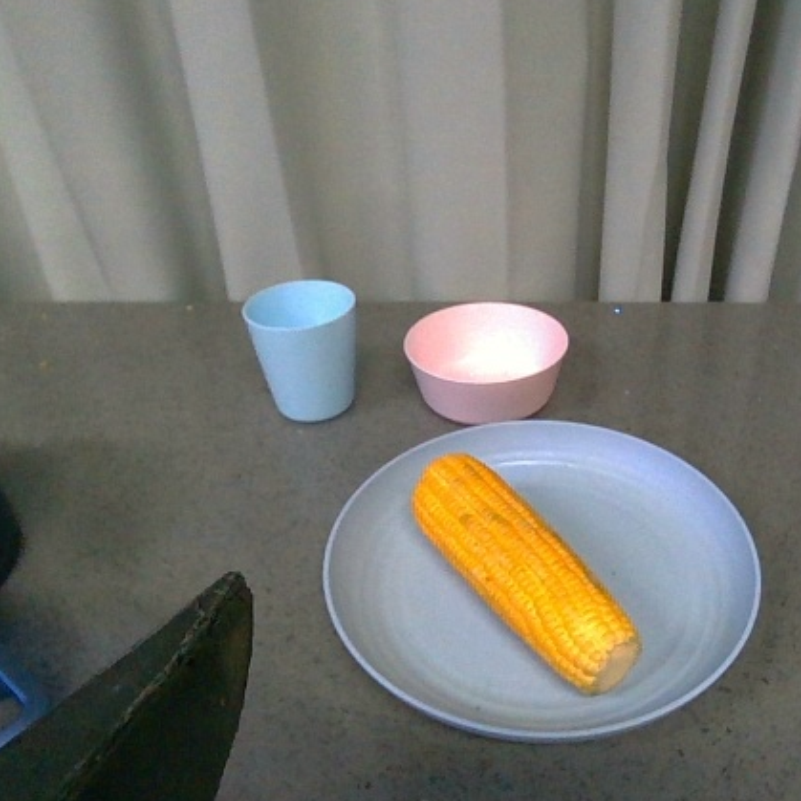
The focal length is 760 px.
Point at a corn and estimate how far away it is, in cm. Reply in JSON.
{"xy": [490, 534], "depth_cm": 38.3}
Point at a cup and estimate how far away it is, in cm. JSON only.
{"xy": [306, 358], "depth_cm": 51.1}
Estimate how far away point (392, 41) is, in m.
0.599
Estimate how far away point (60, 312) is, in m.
0.702
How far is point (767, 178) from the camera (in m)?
0.638
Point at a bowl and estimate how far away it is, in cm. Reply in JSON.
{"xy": [486, 358], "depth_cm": 60.1}
